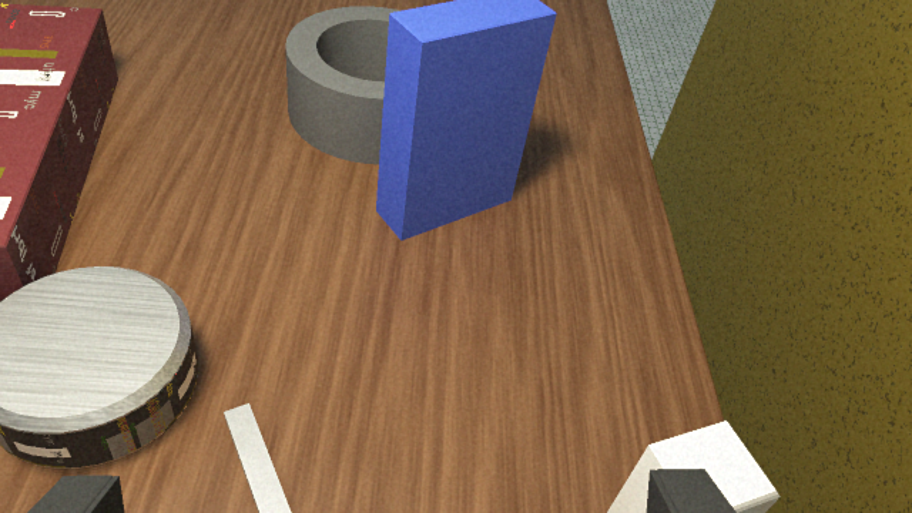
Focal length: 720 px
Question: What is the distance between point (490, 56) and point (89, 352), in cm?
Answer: 22 cm

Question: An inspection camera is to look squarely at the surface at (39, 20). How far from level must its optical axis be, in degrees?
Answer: 90°

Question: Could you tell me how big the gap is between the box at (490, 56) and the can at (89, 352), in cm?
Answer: 12 cm

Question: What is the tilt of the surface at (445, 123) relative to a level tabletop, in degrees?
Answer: 90°

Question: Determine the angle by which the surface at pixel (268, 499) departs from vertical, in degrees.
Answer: 90°

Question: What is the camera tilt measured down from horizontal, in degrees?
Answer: 45°

